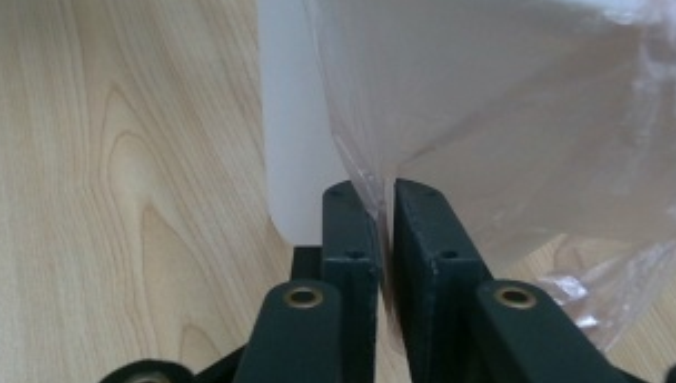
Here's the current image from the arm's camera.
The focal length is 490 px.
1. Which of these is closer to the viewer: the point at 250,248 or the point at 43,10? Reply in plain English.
The point at 250,248 is in front.
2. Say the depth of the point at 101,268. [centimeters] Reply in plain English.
The point at 101,268 sits about 19.6 centimeters away.
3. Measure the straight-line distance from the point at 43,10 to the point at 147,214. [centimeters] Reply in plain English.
Just about 14.2 centimeters.
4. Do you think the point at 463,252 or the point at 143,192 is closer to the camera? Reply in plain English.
The point at 463,252 is closer to the camera.
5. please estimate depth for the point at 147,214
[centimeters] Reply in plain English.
It's 21.0 centimeters away.
